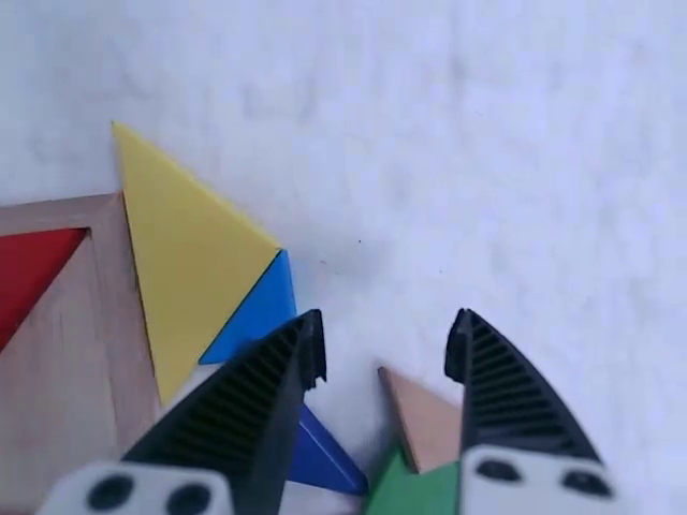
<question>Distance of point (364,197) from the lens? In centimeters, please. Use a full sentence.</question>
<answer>From where the picture was taken, point (364,197) is about 16.3 cm away.</answer>
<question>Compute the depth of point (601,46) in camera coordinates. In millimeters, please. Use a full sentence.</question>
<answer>The distance between the lens and point (601,46) is 153 mm.</answer>
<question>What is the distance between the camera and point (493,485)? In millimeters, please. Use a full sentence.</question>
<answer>The camera sees point (493,485) at a depth of 74 mm.</answer>
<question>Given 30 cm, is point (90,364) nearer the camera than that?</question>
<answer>Yes.</answer>
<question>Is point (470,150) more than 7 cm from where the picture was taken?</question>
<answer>Yes.</answer>
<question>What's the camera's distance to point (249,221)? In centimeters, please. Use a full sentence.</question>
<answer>From the viewpoint of this photo, point (249,221) is 15.9 cm away.</answer>
